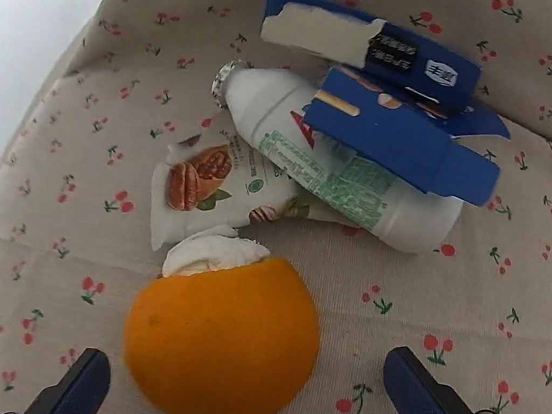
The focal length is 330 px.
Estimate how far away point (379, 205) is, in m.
0.109
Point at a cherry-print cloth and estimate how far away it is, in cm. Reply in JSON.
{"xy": [515, 336], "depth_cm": 10.8}
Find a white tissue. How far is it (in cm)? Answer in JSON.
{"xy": [211, 250], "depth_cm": 11.3}
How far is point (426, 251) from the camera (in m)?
0.112
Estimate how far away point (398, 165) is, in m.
0.091
